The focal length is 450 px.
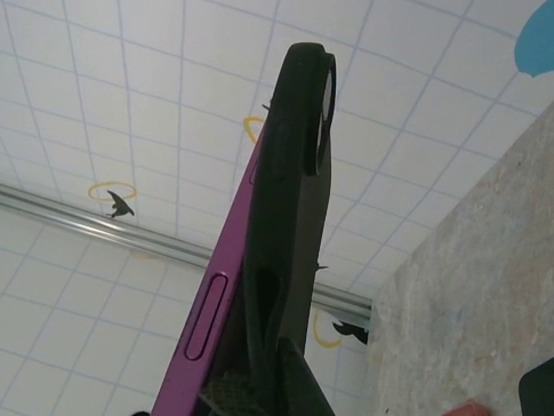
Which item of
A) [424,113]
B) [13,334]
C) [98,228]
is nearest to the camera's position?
[424,113]

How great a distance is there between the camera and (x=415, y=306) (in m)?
0.597

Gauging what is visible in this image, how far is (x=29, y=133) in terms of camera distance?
26.83 inches

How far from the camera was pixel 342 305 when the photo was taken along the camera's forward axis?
0.827 meters

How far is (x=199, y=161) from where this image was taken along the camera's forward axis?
642mm

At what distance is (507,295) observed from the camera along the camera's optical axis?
398 mm

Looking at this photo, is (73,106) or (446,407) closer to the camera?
(446,407)

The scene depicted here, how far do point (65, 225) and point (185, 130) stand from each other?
37.2 cm

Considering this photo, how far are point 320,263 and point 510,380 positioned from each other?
43.9cm

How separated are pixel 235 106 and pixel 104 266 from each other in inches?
17.10

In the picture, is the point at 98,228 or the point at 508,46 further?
the point at 98,228

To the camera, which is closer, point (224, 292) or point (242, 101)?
point (224, 292)

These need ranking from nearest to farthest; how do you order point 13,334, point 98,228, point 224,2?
point 224,2 < point 13,334 < point 98,228

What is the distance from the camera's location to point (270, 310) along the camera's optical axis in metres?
0.084

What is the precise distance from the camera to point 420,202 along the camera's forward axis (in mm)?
602

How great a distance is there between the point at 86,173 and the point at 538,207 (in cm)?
64.3

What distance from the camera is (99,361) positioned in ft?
2.342

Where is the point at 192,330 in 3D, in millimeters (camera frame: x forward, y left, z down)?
(89, 17, 25)

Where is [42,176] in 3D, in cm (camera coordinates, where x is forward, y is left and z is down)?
(76.7, 41.1, -5.5)

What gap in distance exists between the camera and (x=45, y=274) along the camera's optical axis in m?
0.772

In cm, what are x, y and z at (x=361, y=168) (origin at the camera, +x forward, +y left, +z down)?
(57.9, -10.8, -5.1)

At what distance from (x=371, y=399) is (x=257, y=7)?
0.540 metres

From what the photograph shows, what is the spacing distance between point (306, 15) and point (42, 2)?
301mm
